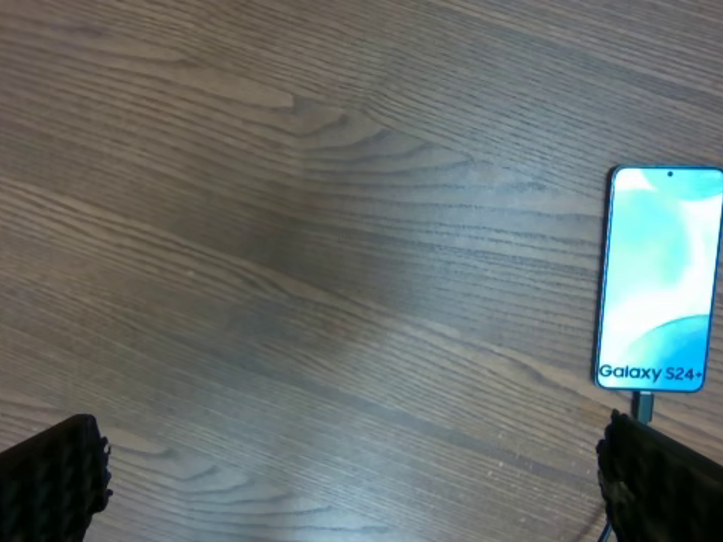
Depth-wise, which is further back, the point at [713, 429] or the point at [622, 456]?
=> The point at [713, 429]
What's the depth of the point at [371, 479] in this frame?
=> About 374 mm
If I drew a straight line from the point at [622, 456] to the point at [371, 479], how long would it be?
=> About 320 mm
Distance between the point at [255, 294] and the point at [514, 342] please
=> About 193 mm
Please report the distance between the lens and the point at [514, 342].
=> About 360 mm
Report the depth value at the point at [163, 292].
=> About 361 mm
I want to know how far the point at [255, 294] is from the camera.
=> About 360 mm
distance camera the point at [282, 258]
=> About 356 mm
